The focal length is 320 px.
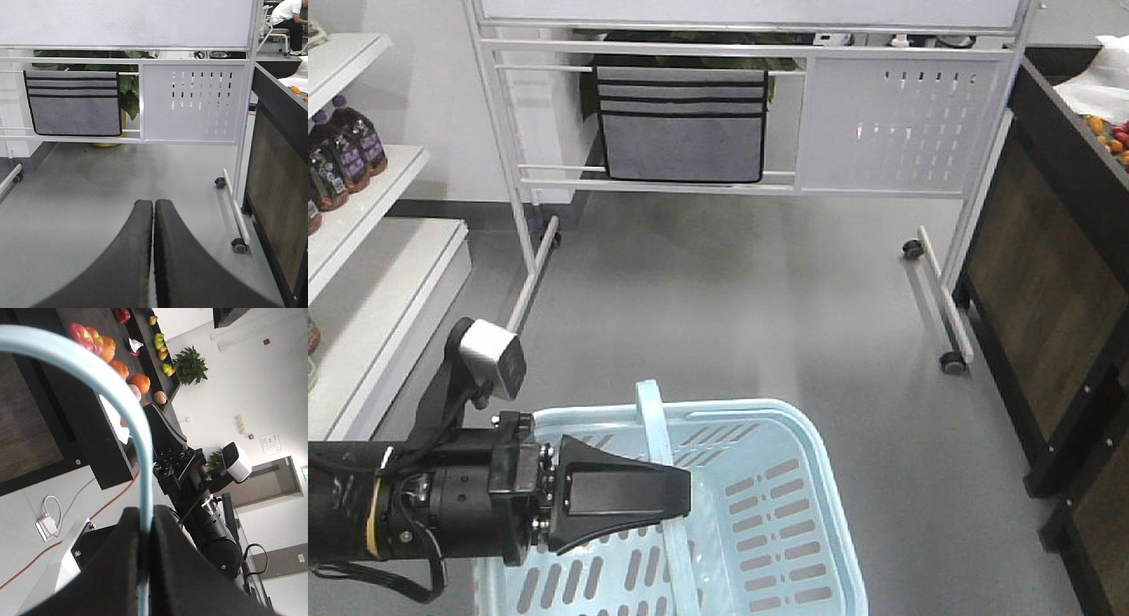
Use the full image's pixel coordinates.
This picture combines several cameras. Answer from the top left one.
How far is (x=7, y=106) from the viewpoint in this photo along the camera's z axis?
1.769 metres

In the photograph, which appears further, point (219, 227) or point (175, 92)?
point (219, 227)

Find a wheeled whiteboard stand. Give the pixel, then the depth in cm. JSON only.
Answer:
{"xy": [102, 26], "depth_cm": 122.5}

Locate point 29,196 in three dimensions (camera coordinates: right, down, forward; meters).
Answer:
(-0.689, 0.232, 1.765)

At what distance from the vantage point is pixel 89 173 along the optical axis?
198.5 cm

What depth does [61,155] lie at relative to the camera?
2.192 meters

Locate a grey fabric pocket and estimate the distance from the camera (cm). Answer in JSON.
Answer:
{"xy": [74, 102], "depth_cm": 136.5}

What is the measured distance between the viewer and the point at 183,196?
175.6 cm

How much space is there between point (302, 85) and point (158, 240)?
1.264 metres

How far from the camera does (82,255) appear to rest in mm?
1379

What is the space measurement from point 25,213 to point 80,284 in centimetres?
170.9

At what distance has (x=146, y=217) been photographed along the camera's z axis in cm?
10.0

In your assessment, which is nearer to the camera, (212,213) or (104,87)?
(104,87)

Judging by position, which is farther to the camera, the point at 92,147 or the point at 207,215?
the point at 92,147

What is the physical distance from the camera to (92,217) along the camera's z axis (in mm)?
1601

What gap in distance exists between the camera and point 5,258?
1363 mm

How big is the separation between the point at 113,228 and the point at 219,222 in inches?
20.20

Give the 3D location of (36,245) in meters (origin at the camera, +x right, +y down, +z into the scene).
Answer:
(-0.523, 0.406, 1.429)

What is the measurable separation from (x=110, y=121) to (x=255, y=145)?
25.57 inches
